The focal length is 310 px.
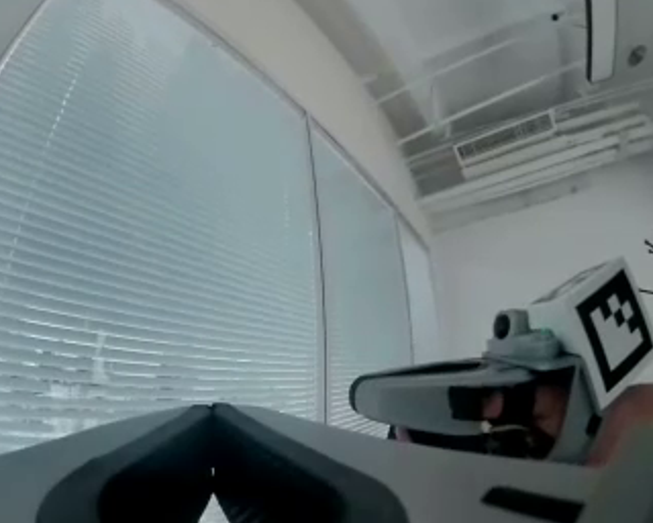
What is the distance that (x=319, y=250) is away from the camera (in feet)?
3.846

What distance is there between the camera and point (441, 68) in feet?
8.408

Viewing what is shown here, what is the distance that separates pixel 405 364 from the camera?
181.2 cm

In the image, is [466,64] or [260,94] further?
[466,64]

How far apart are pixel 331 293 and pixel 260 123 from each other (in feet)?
2.195

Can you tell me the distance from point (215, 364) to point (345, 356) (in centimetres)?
64.0

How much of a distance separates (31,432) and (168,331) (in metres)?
0.312

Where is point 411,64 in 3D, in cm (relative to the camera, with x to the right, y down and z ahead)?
(81.5, -165.6, 251.5)

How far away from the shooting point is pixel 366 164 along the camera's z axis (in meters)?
1.984

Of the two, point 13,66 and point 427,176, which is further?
point 427,176

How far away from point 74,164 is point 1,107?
179mm

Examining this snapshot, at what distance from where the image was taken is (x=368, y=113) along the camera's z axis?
2.470 m

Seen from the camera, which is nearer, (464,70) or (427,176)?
(464,70)

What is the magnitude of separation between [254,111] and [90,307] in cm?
87.9

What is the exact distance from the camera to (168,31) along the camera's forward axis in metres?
0.731

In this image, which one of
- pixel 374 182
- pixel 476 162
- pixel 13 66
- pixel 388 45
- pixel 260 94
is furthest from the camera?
pixel 476 162

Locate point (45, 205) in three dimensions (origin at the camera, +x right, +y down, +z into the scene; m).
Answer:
(-0.459, -0.103, 0.368)

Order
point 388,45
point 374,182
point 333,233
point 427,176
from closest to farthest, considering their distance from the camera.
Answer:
point 333,233
point 374,182
point 388,45
point 427,176

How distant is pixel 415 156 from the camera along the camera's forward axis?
3.352m

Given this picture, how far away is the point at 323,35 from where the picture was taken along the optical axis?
218.7 centimetres

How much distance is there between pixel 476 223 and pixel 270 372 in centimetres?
337.3

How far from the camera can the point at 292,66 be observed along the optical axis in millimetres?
1435

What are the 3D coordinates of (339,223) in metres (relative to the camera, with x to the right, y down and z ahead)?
(0.061, -0.165, 1.392)
